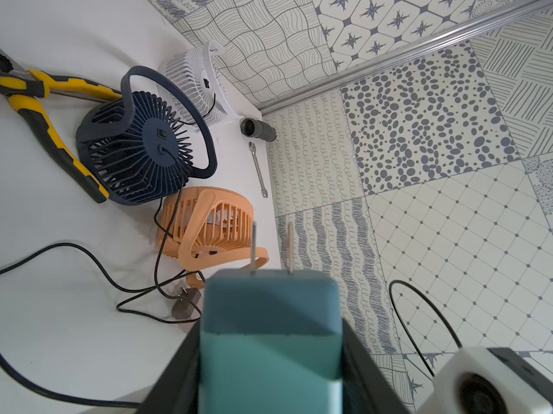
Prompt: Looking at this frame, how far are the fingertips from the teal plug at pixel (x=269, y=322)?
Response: 2.4 centimetres.

